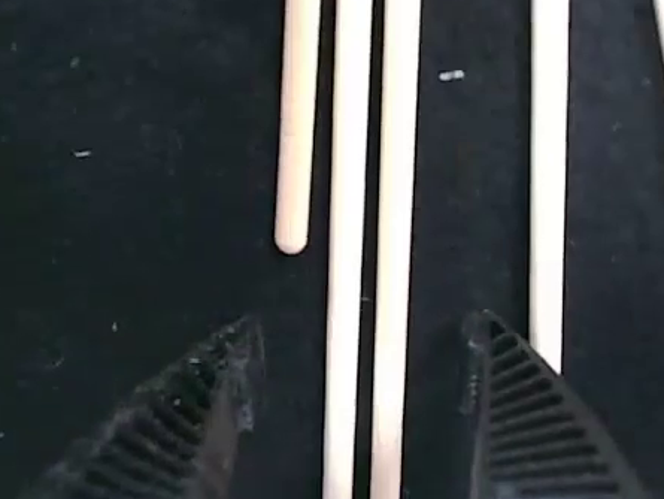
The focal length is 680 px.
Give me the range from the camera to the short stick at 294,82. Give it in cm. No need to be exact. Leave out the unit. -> 11
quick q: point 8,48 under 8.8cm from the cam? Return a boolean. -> False
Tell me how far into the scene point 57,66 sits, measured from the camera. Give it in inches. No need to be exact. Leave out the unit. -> 4
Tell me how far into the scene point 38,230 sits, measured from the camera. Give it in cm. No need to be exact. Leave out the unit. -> 12
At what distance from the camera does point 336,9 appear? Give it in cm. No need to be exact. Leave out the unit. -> 11
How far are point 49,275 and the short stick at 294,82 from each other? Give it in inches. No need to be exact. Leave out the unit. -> 2
